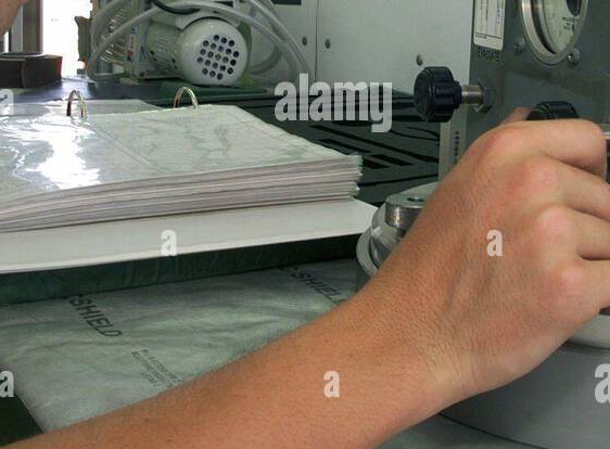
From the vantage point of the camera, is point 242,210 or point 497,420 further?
point 242,210

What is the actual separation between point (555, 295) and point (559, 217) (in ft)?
0.14

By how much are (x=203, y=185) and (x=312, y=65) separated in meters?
1.30

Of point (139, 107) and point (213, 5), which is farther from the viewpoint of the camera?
point (213, 5)

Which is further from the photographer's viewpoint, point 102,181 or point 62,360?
point 102,181

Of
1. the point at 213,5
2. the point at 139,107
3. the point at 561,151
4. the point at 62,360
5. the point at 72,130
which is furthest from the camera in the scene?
the point at 213,5

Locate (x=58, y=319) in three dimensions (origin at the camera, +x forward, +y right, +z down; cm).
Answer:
(78, -19, 7)

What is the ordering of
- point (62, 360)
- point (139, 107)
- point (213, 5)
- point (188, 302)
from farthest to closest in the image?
point (213, 5) → point (139, 107) → point (188, 302) → point (62, 360)

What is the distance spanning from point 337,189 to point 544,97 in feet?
0.90

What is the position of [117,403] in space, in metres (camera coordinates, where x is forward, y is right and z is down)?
(0.64, -0.12, 0.11)

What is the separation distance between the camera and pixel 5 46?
3883mm

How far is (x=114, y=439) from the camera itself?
518mm

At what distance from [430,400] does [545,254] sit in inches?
4.0

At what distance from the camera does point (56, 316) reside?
2.58ft

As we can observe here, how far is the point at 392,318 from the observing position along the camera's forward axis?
0.55 meters

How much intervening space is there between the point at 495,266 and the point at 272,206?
41 centimetres

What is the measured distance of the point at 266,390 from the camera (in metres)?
0.52

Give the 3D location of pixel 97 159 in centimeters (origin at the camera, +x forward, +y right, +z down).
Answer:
(95, -20, -6)

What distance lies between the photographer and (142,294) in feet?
2.78

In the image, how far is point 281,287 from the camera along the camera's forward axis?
2.85 feet

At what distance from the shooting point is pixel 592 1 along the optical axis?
24.9 inches

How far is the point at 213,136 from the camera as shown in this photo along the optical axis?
1053mm

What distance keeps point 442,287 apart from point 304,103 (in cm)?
101
